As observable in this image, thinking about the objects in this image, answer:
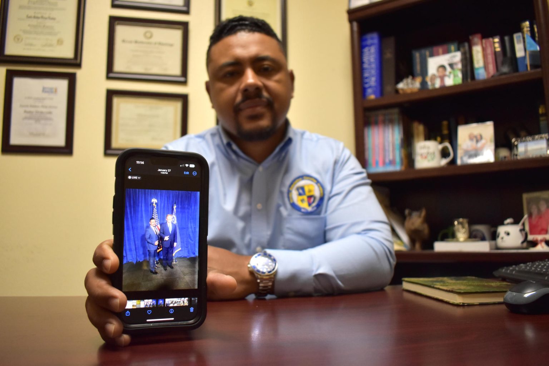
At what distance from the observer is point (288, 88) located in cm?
123

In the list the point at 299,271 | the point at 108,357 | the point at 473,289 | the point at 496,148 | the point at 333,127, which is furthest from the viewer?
the point at 333,127

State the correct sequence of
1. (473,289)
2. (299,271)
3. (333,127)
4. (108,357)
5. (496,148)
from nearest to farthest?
(108,357) < (473,289) < (299,271) < (496,148) < (333,127)

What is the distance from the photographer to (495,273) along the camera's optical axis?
2.46 ft

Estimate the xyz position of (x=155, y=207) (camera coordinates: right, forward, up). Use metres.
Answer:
(-0.13, 0.40, -0.03)

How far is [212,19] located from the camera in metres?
1.63

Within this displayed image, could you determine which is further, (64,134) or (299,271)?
(64,134)

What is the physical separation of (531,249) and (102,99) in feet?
5.61

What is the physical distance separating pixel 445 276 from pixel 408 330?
126cm

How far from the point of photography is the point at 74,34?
1.52 metres

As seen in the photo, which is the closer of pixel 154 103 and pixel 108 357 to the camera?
pixel 108 357

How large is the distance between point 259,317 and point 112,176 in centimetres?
118

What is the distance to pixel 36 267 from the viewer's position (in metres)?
1.42

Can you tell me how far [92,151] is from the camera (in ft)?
4.90

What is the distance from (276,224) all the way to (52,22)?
1.29 m

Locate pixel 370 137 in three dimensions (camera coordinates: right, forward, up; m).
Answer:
(0.42, 1.58, 0.20)

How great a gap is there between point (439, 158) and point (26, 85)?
5.54 ft

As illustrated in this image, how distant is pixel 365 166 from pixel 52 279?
1338 mm

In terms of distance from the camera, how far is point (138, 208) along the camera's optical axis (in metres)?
0.39

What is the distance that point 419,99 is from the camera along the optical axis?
4.80 feet

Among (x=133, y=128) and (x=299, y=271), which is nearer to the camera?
(x=299, y=271)

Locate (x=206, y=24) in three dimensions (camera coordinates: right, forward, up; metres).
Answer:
(-0.31, 1.63, 0.71)

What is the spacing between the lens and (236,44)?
1162 mm
